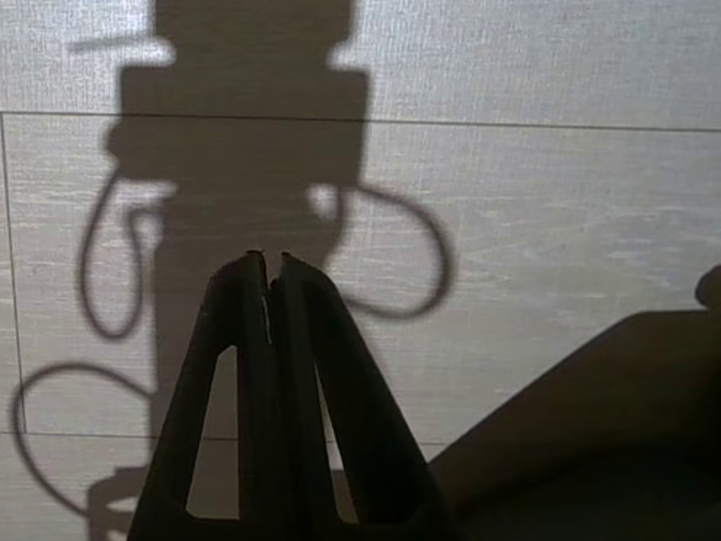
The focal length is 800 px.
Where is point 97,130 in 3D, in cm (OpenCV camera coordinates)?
(-13.7, -7.4, 40.6)

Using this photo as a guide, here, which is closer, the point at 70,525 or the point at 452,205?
the point at 452,205

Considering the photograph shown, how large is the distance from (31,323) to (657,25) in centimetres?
36.5

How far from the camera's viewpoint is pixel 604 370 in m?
0.51

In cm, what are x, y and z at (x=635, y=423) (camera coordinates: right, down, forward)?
(16.3, 9.4, 52.4)

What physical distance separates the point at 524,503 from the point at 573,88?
0.790ft

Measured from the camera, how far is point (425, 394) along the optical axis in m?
0.50

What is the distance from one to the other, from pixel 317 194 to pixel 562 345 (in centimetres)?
17.4

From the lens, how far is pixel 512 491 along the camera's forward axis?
0.53 metres

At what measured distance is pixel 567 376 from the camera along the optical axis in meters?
0.51

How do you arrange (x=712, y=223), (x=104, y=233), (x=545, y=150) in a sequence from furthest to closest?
(x=712, y=223) > (x=545, y=150) > (x=104, y=233)

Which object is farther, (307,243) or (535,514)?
(535,514)

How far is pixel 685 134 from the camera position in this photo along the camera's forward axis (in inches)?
18.33

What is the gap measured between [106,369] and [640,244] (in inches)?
12.20

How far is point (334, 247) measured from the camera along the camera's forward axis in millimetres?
453

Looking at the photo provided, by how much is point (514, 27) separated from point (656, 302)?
0.594 feet

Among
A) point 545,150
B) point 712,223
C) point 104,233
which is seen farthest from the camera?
point 712,223

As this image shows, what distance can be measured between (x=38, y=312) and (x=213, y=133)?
143mm

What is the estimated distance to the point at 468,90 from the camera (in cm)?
43.6

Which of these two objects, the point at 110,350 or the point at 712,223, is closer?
the point at 110,350

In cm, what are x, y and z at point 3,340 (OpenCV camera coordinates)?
(-20.7, 4.0, 43.6)

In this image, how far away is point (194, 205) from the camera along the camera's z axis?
0.43 metres

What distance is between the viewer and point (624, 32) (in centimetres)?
44.0
